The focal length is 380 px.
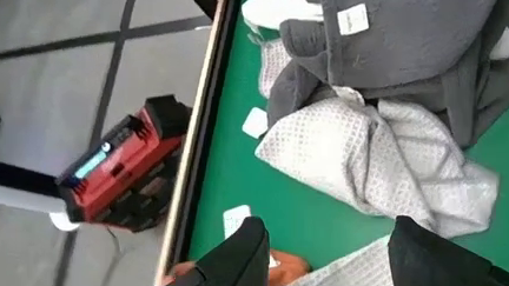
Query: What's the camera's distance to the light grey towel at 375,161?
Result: About 0.4 m
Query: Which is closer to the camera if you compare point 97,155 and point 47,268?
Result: Point 97,155
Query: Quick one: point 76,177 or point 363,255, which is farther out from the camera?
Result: Point 76,177
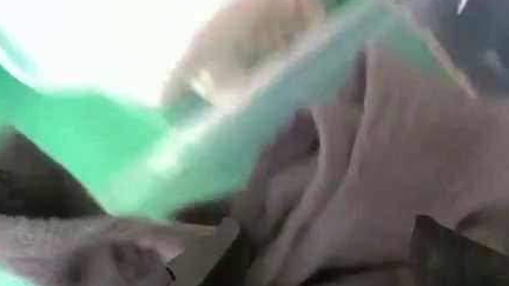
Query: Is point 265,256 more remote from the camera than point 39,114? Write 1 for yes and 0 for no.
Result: 0
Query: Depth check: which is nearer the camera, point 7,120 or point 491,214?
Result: Point 491,214
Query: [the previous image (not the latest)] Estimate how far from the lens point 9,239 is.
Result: About 2.1 m
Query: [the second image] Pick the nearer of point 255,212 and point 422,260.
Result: Point 422,260
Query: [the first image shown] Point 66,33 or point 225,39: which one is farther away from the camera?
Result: Point 66,33
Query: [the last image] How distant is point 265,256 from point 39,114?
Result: About 0.3 m
